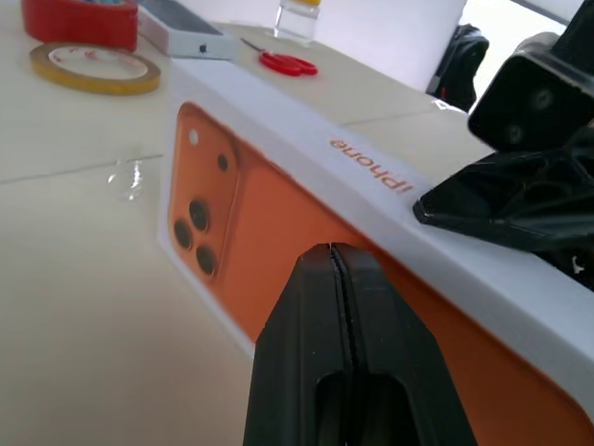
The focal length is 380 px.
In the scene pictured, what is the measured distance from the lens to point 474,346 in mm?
95

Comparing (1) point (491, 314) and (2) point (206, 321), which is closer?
(1) point (491, 314)

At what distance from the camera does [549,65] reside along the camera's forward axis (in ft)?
0.465

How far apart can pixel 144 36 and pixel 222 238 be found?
1.441 ft

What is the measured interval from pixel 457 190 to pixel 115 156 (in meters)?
0.223

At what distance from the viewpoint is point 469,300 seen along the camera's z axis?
9.3cm

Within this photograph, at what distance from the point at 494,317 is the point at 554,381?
0.059 feet

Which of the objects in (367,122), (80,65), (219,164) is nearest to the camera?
(219,164)

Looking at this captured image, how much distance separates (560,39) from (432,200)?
98mm

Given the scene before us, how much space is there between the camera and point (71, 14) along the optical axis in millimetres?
369

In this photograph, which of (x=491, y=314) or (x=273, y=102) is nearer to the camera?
(x=491, y=314)

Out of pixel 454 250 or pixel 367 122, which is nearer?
pixel 454 250

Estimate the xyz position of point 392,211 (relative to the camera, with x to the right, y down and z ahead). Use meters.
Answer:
(0.027, -0.003, 0.107)

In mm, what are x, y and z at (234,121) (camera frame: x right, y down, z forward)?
(-23, -37, 138)

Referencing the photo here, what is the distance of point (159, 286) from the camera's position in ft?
0.576

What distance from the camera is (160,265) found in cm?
18.6

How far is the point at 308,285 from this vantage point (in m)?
0.074

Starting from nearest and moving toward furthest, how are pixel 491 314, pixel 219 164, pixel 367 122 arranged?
pixel 491 314, pixel 219 164, pixel 367 122

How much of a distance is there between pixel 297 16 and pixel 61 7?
0.419 meters

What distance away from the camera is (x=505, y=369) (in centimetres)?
9.1

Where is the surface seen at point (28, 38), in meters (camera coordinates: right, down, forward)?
(-0.274, -0.188, 0.380)

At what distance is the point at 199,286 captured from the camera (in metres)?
0.177

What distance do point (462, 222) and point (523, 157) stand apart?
2.9cm
